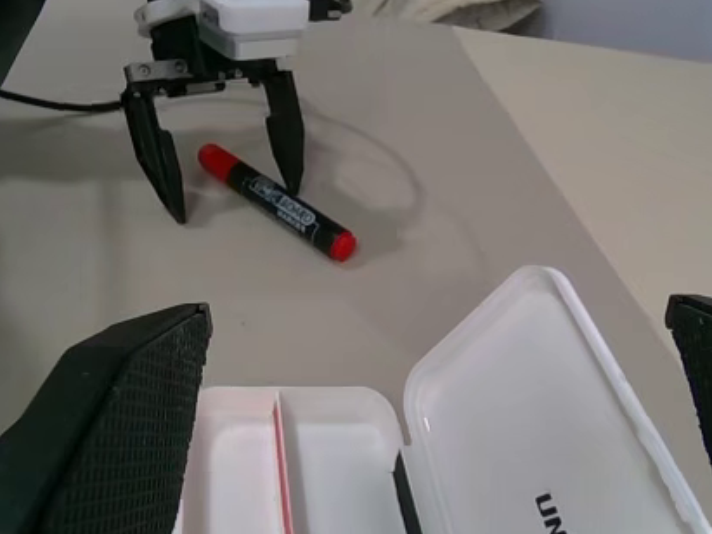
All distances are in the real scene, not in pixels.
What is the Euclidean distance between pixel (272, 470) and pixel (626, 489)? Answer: 5.5 in.
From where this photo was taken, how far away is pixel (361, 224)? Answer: 16.1 in.
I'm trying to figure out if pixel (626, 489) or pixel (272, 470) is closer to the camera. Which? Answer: Pixel (626, 489).
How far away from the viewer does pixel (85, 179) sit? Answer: 15.5 in.
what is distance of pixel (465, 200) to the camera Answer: 17.8 in.
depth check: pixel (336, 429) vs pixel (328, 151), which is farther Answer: Pixel (328, 151).
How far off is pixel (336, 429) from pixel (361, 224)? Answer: 6.0 in.
